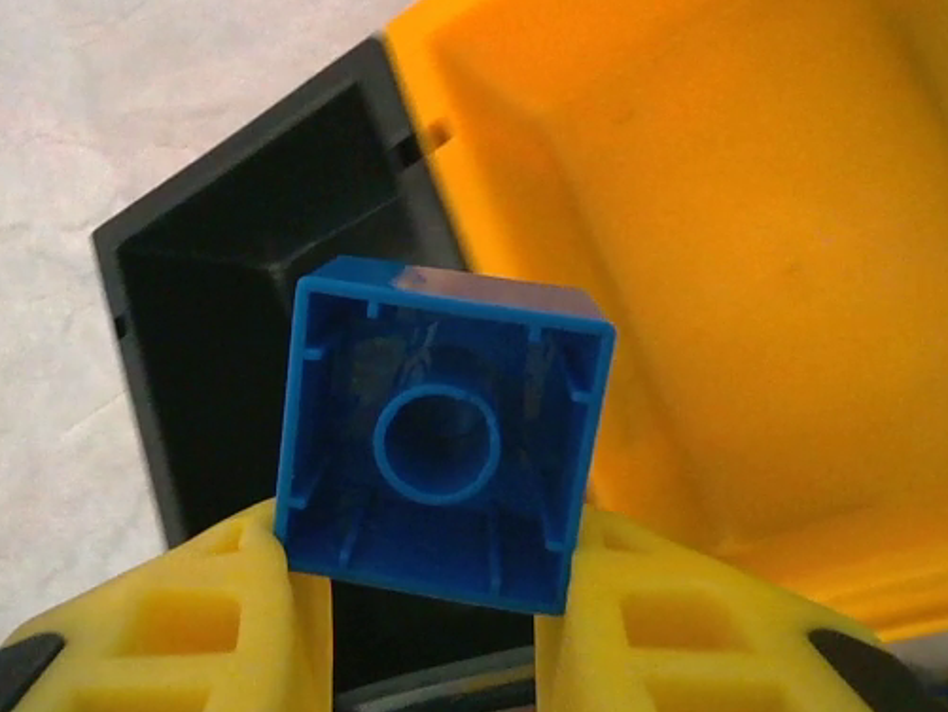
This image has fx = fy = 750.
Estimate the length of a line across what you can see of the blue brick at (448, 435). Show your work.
Real size ≈ 3.1 cm
Edge pixels: (285, 407), (589, 460)
Size in the image = sqrt((589 - 285)^2 + (460 - 407)^2) = 309 px
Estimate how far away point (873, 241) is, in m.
0.196
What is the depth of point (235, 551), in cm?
7.8
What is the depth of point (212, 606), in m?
0.070
